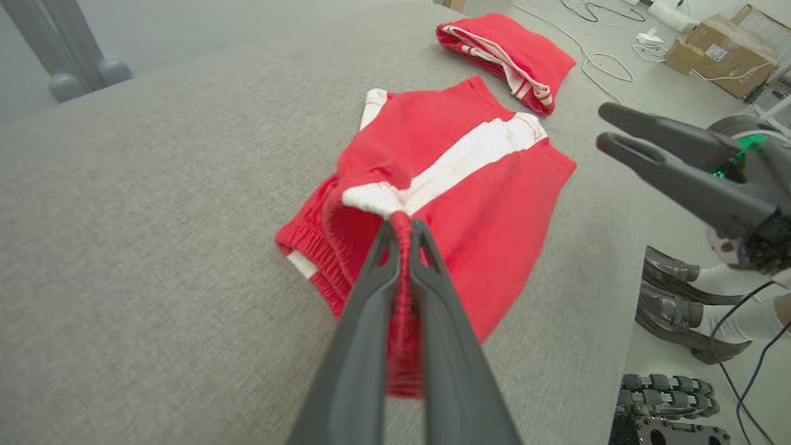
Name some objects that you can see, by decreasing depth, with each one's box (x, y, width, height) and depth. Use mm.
white power strip: [636, 27, 28, 20]; 1975 mm
brown shoe: [642, 247, 101, 58]; 682 mm
brown shoe: [635, 281, 116, 83]; 617 mm
folded red cloth: [436, 14, 140, 102]; 383 mm

